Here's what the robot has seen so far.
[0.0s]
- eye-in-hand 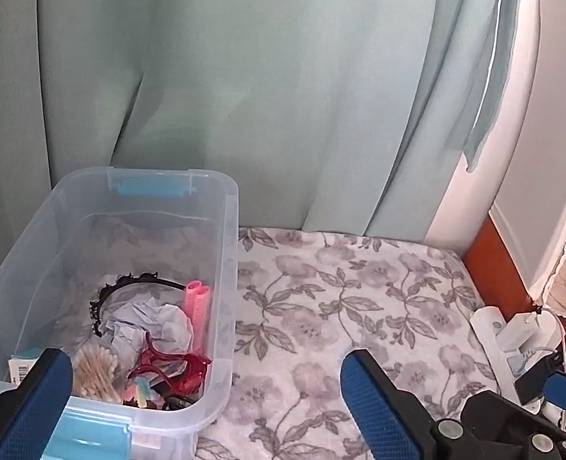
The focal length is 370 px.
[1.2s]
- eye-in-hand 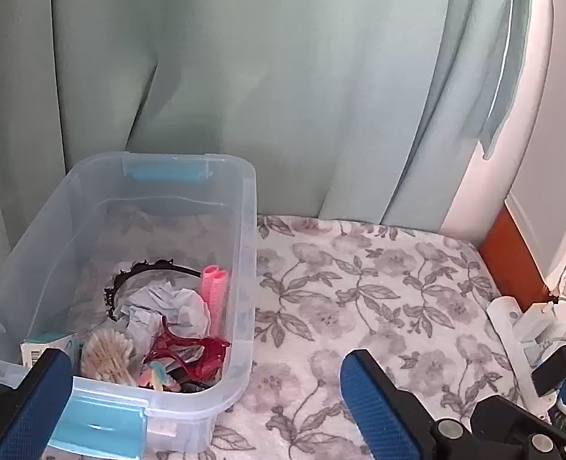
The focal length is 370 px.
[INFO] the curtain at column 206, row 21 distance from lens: 35 centimetres
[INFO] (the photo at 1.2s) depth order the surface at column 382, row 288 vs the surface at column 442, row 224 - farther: the surface at column 442, row 224
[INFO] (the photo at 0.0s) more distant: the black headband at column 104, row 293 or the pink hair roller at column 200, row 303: the black headband
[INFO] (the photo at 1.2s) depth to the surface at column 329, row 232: 60 centimetres
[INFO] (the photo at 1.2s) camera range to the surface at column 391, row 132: 48 centimetres
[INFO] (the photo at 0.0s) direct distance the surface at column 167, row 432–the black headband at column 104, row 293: 31 centimetres
